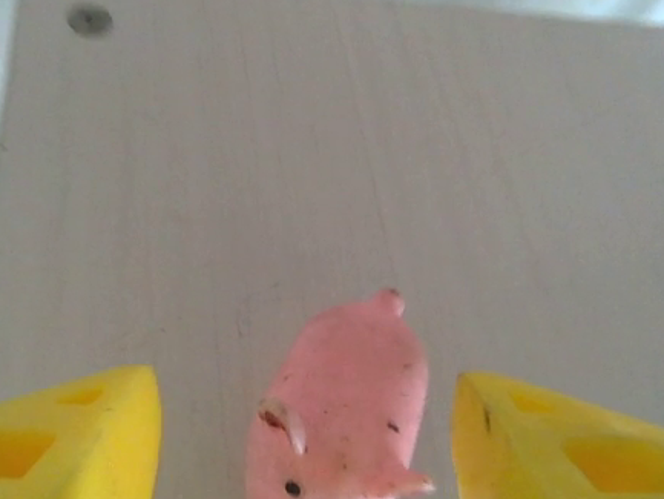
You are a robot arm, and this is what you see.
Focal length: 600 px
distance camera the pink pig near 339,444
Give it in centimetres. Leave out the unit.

10.7

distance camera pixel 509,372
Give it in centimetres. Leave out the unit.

15.0

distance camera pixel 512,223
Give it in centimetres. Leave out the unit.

17.2

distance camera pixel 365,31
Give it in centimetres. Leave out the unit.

19.3

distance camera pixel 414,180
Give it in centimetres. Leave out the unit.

17.0

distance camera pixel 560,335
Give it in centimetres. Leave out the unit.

15.9

